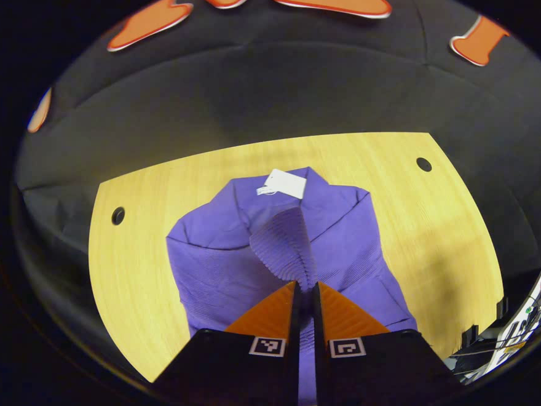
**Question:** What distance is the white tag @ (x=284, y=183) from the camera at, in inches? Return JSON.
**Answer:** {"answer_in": 15.3}

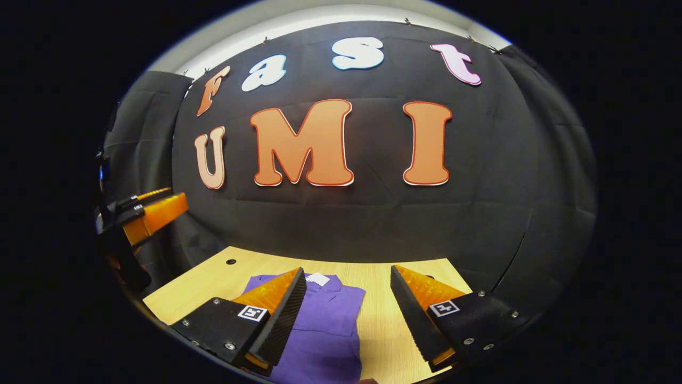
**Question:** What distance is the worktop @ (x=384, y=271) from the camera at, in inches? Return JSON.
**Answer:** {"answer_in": 23.7}

